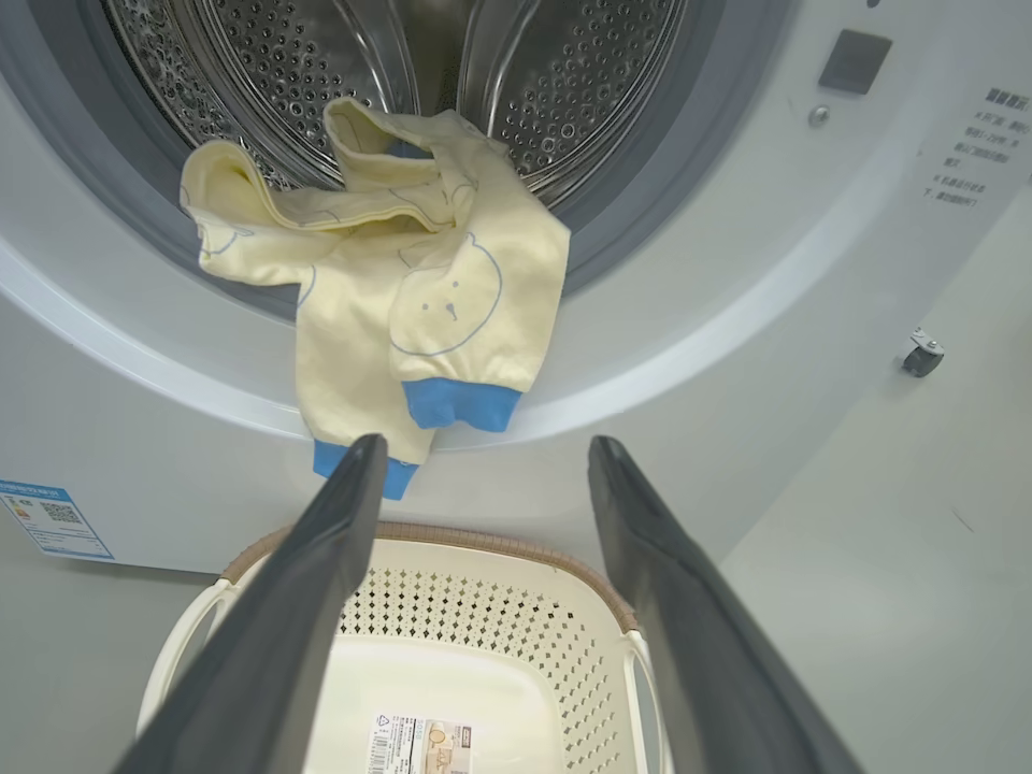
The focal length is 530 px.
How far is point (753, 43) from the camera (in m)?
0.216
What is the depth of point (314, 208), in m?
0.355
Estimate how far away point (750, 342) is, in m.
0.293
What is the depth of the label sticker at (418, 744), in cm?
42.0
